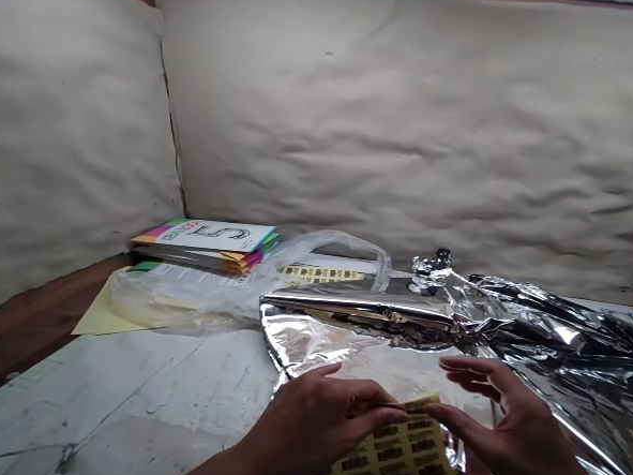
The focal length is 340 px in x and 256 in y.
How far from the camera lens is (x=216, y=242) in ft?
1.920

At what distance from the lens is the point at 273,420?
0.246 meters

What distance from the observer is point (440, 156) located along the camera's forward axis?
20.66 inches

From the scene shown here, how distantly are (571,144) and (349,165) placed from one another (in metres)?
0.332

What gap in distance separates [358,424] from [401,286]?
1.360 ft

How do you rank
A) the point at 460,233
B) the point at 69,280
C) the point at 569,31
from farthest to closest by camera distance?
the point at 460,233, the point at 69,280, the point at 569,31

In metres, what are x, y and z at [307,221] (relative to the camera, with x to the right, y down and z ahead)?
(-0.013, -0.039, 0.662)

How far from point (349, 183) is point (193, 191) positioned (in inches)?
12.51

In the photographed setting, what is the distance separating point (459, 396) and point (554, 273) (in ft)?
1.281

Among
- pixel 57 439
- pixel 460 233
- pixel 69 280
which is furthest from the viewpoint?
pixel 460 233

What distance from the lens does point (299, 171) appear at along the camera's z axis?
1.999 ft

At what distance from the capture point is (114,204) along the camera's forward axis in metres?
0.555

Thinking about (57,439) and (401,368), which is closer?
(57,439)

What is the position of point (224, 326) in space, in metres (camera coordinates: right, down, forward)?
(-0.125, 0.163, 0.470)

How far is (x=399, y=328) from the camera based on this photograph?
19.02 inches

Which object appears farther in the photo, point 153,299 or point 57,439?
point 153,299

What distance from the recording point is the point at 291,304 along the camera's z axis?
17.86 inches

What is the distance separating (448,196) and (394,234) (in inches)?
5.28

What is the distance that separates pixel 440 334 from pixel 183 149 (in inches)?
23.95

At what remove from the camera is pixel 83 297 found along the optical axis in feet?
1.741

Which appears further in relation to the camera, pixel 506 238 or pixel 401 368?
pixel 506 238

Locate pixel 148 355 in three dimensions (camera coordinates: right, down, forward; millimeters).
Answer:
(-200, 191, 420)

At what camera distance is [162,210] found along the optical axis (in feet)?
2.165
